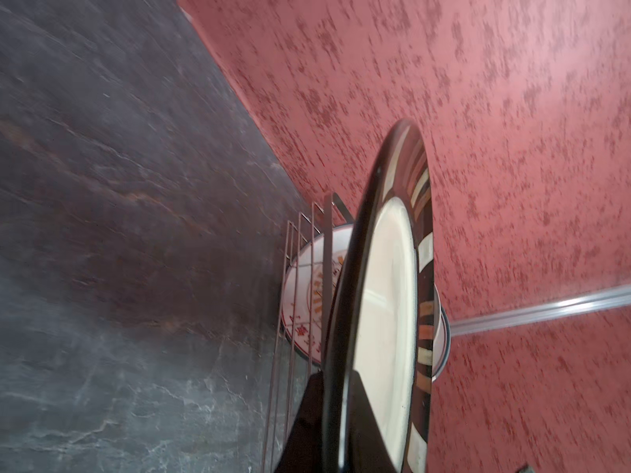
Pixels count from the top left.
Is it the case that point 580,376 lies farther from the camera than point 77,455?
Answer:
yes
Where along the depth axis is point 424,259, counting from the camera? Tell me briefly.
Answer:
The depth of point 424,259 is 22.0 cm.
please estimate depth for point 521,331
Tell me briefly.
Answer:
Point 521,331 is at a depth of 76.2 cm.
